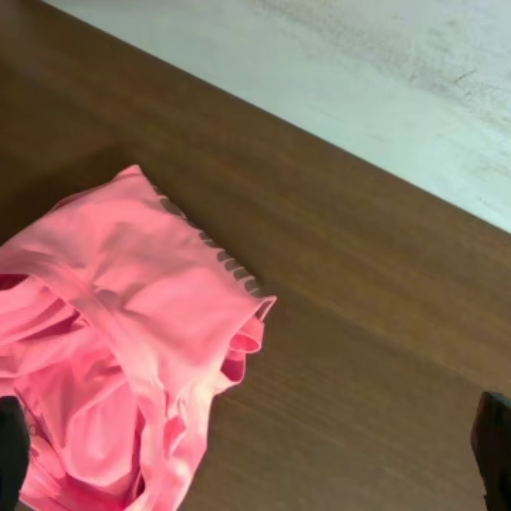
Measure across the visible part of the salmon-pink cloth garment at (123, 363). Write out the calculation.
Physical size ≈ 22.1 cm
Edges: (29, 226), (197, 470)
Apparent size = √((197 − 29)² + (470 − 226)²) = 296 px
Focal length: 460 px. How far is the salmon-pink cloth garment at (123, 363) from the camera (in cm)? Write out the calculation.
Depth = focal length × physical size / apparent size = 460 × 22.1 / 296 = 34.3 cm
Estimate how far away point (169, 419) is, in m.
0.334
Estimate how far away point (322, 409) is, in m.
0.379
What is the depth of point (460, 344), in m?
0.409
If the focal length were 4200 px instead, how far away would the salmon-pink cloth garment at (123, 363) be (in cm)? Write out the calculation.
Depth = focal length × physical size / apparent size = 4200 × 22.1 / 296 = 313.6 cm
